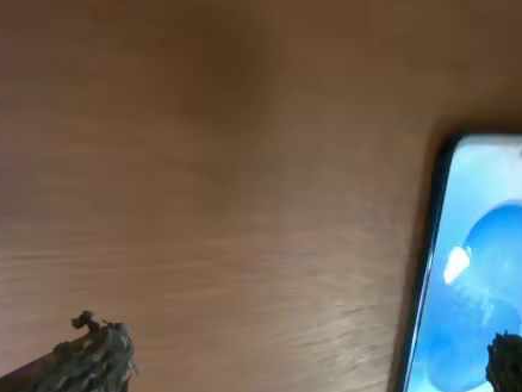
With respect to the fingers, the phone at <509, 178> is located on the right.
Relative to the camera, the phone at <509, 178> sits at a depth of 16.0 cm.
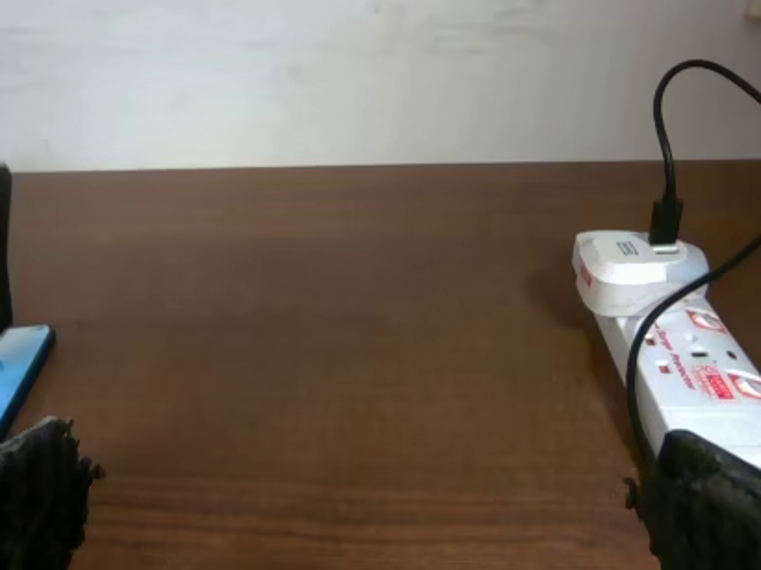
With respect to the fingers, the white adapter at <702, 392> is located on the right.
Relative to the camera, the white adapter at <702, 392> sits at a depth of 29.8 cm.
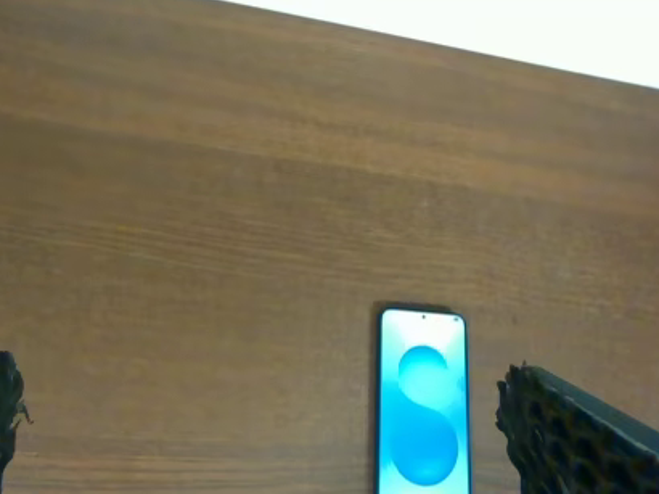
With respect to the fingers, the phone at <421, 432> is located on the right.
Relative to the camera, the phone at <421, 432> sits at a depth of 40.8 cm.
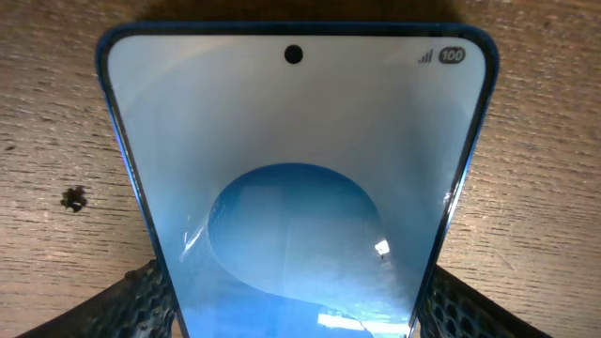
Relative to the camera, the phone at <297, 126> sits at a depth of 6.4 cm.
